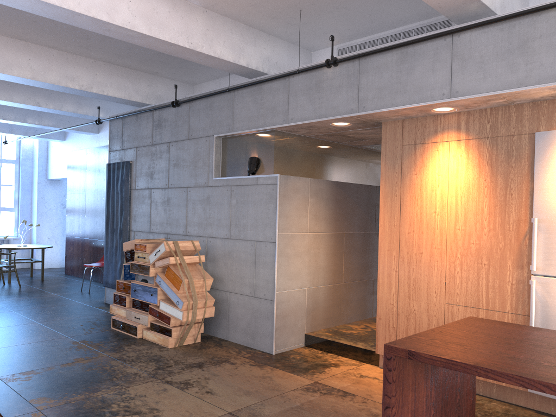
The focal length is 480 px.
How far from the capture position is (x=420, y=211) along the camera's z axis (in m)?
4.97

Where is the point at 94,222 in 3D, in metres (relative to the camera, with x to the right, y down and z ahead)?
(-4.79, 0.09, 11.31)

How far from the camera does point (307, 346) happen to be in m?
6.08

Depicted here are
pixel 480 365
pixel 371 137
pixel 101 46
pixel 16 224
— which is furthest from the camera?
pixel 16 224

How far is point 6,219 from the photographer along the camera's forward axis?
13.2m

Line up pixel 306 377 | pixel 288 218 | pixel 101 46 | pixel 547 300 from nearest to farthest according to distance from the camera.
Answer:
1. pixel 547 300
2. pixel 306 377
3. pixel 288 218
4. pixel 101 46

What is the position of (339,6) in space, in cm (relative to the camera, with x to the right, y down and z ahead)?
(44, -233, 529)

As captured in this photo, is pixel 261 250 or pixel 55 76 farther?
pixel 55 76

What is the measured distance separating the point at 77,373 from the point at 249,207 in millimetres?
2633

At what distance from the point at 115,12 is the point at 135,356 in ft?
12.0

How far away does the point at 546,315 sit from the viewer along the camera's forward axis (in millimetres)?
4095

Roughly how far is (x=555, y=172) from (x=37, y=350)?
5.78m

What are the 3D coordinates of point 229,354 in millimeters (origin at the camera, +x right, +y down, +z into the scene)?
(-805, 1599, 5662)

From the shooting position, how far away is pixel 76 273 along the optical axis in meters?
11.9

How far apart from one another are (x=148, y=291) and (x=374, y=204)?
3424 millimetres

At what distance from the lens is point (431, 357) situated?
2455mm

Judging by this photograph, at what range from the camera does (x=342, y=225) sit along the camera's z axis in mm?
6632

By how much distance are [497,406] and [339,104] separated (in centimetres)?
329

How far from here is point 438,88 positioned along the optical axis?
4324mm

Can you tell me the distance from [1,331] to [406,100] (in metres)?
5.97

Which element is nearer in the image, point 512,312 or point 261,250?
point 512,312

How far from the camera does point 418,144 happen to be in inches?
197

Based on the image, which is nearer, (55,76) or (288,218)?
(288,218)
